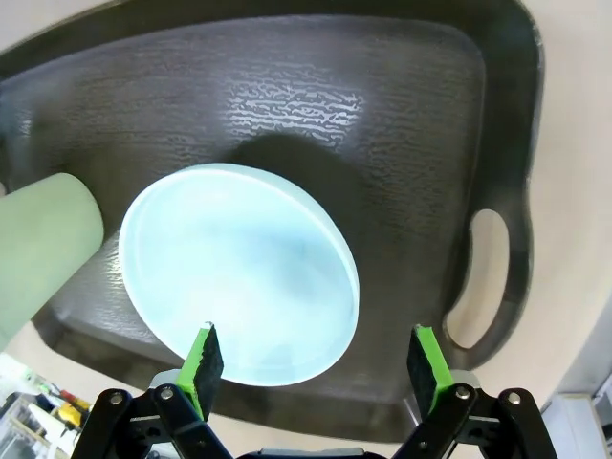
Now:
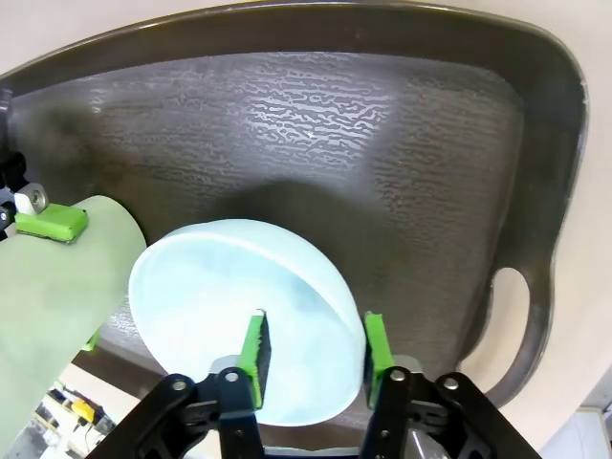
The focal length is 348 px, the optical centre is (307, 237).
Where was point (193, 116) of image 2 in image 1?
[179, 80]
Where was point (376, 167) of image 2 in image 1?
[351, 117]
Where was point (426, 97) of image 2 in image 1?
[394, 50]
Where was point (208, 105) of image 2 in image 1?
[194, 69]
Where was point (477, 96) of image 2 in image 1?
[441, 47]
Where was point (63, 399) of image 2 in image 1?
[51, 408]
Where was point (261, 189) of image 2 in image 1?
[243, 145]
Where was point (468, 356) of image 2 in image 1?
[452, 309]
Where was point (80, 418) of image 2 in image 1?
[67, 422]
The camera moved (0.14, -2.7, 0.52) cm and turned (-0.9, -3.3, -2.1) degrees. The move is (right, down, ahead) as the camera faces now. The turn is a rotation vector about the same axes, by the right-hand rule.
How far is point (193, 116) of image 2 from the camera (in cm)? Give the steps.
Same point in image 1: (179, 80)
Lens distortion: too large to triangulate
Depth ≈ 15.5 cm
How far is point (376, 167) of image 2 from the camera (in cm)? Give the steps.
Same point in image 1: (351, 117)
Lens distortion: too large to triangulate
Depth ≈ 14.6 cm
